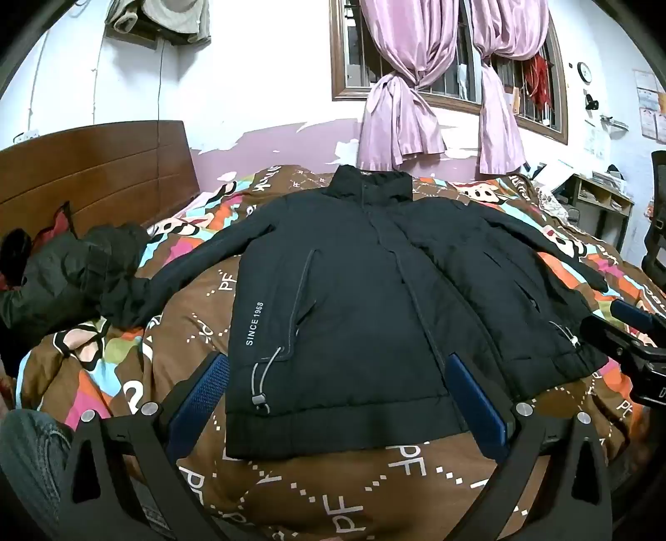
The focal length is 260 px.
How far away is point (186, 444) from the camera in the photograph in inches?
2.47

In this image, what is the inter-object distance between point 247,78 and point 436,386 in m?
1.428

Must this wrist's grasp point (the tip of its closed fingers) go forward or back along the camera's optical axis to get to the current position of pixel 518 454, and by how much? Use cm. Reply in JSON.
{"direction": "back", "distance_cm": 8.9}

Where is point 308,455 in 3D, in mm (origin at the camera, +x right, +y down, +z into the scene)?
(-20, 136, 164)

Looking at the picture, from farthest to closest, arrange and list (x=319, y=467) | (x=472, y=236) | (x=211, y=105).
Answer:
(x=211, y=105) → (x=472, y=236) → (x=319, y=467)

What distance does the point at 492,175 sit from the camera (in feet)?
3.895

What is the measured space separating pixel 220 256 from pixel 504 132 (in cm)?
151.0

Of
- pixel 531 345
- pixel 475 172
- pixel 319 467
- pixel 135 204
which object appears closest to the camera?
pixel 319 467

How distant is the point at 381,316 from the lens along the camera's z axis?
0.230 meters

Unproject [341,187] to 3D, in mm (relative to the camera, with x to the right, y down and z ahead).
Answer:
(18, -224, 593)

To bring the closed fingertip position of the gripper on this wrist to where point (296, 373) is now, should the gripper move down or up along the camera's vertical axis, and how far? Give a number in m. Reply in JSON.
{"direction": "down", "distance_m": 0.038}

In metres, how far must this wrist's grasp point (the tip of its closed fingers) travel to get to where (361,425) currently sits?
0.091

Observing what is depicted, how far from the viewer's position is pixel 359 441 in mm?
167

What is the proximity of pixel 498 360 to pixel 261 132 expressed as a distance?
1324 mm

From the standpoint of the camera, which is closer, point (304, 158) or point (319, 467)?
point (319, 467)

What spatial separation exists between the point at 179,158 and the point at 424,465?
52.53 inches

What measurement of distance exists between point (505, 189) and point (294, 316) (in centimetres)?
134.6

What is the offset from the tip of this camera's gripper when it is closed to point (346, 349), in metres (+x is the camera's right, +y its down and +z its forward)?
(0.010, 0.023, 0.075)

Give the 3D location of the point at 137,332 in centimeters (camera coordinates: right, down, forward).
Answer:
(-27.4, 7.3, 27.1)

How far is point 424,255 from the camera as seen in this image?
0.360 m

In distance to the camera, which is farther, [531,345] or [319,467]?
[531,345]

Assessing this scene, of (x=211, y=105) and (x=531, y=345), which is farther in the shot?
(x=211, y=105)

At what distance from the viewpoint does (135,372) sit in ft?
0.704

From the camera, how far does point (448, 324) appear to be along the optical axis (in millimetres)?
230

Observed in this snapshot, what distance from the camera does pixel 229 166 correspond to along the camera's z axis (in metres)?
1.164

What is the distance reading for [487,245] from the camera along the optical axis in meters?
0.402

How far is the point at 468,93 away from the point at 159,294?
1.640 meters
